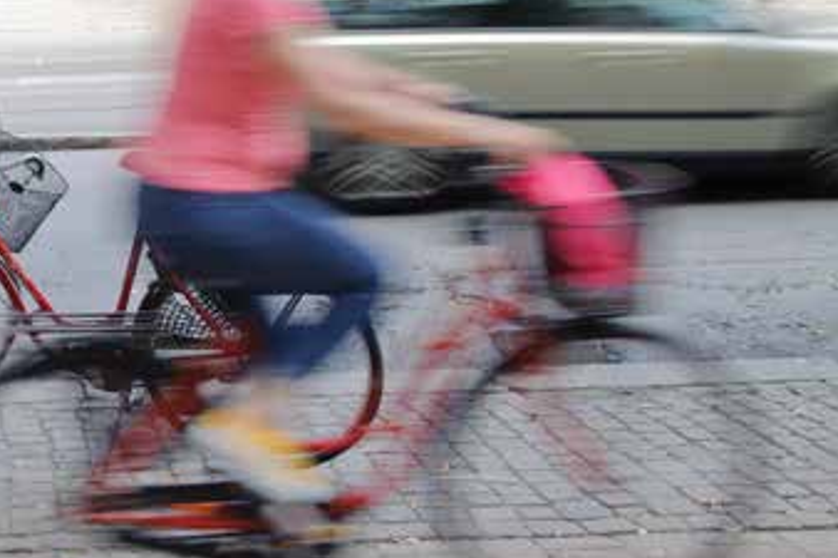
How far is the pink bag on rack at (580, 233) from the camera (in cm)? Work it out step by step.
Edge pixels: (548, 154), (620, 313)
Real size ~ 38.2 cm
Size in pixels = sqrt((620 - 548)**2 + (313 - 154)**2) = 175 px
Focal length ~ 1760 px
Depth = focal length * real size / size in pixels = 1760 * 38.2 / 175 = 384.2 cm
